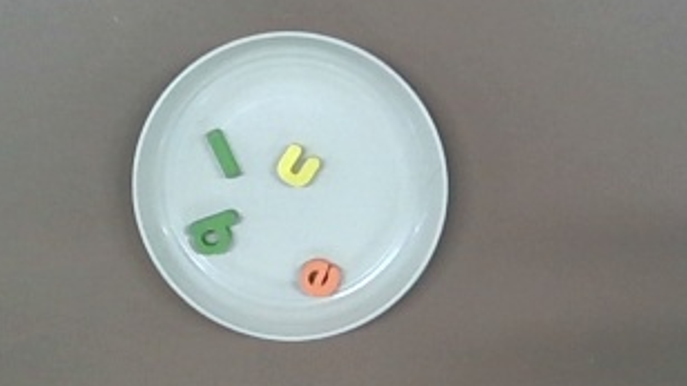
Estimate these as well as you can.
Is the breadth of the plate at pixel <288, 163> smaller than 32 cm? (Y/N)
=> Y
Depth reading at the plate at pixel <288, 163>? Roughly is fine. Tell me briefly.
=> Relative to the camera, the plate at pixel <288, 163> sits at a depth of 56 cm.
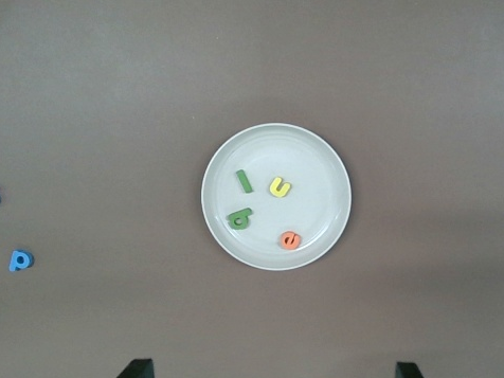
Depth reading at the plate at pixel <275, 185>? Roughly is fine. Tell me briefly.
=> Relative to the camera, the plate at pixel <275, 185> sits at a depth of 56 cm.
